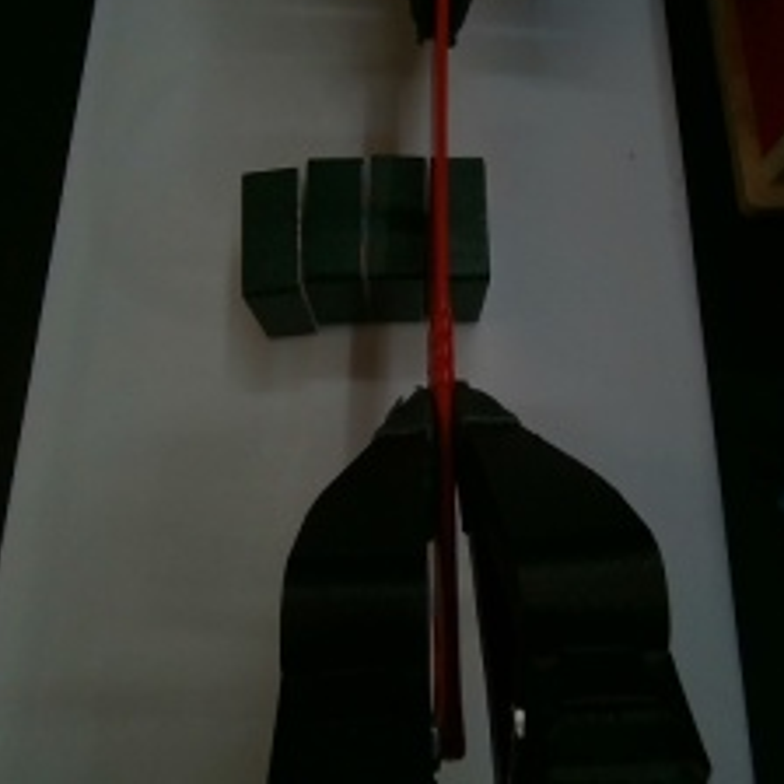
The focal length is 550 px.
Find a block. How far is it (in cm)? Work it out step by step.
Pixel: (267, 250)
Endpoints: (242, 257), (294, 251)
Apparent size = sqrt((294 - 242)^2 + (257 - 251)^2) = 52 px
Actual size: about 1.8 cm
Depth = focal length * actual size / apparent size = 550 * 1.8 / 52 = 19.0 cm
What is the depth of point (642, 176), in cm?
24.5
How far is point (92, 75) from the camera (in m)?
0.25
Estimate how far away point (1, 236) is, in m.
0.23
